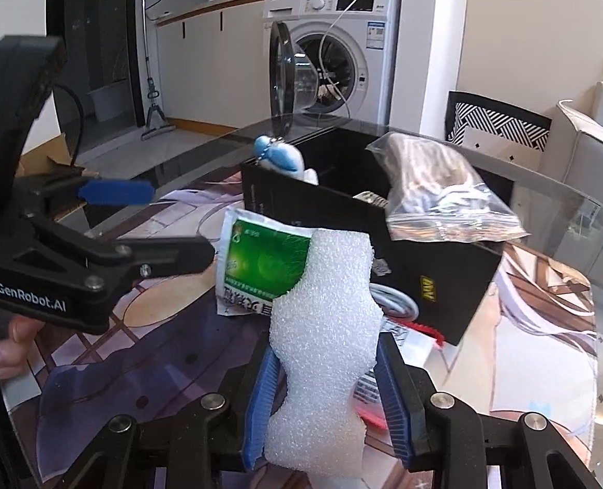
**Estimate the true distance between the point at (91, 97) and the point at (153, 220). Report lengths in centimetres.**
Roughly 344.2 cm

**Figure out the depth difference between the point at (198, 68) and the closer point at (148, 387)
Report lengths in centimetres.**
Roughly 156.8 cm

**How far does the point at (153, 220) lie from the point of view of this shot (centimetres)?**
Roughly 30.1 cm

